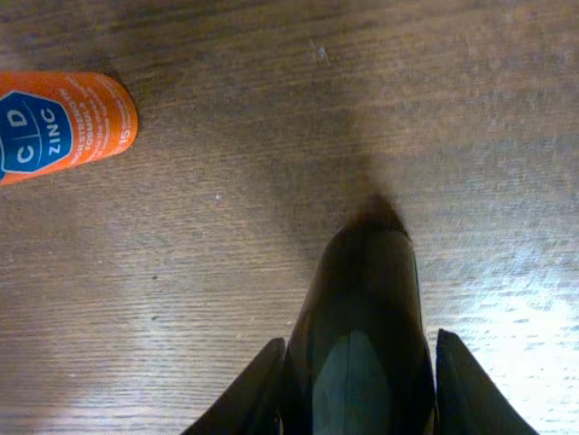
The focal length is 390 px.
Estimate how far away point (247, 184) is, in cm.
14.1
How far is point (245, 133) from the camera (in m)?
0.135
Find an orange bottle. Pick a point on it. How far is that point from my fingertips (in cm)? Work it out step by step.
Where the fingertips would meet: at (343, 360), depth ~ 9.5 cm
Orange bottle: at (48, 121), depth ~ 10.1 cm
Ahead = object depth - fingertip depth = 10.1 - 9.5 = 0.6 cm
Right of the fingertips ~ -7.7 cm
Down from the fingertips ~ -6.0 cm
Straight-line distance = sqrt(ahead**2 + right**2 + down**2) = sqrt(0.6**2 + (-7.7)**2 + (-6.0)**2) = 9.8 cm
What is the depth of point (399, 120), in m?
0.127
